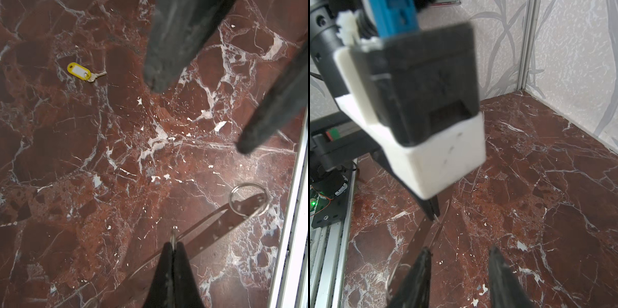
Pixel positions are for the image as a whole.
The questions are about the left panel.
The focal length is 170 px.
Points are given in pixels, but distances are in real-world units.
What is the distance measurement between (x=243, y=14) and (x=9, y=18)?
478mm

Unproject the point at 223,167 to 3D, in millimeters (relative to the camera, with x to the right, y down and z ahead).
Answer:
(129, 24, 303)

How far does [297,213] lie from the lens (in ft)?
0.918

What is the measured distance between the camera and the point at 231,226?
28.8 centimetres

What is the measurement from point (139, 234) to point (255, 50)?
0.399 metres

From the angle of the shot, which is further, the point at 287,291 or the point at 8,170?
the point at 8,170

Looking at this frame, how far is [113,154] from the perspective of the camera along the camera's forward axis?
0.327 meters

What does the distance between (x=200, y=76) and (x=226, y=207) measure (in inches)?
9.34

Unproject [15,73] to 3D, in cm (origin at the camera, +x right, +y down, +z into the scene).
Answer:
(-26.2, -14.5, 36.8)

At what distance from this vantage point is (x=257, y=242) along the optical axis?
0.918 feet

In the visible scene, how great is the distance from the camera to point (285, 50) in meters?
0.320

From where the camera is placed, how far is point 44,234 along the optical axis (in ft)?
1.050

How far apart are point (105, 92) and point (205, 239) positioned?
31.0 cm

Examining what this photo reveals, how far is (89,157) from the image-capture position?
13.01 inches

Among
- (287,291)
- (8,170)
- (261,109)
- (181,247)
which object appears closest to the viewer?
(261,109)

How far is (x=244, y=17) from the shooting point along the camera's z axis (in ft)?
1.110

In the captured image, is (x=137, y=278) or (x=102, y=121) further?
(x=102, y=121)
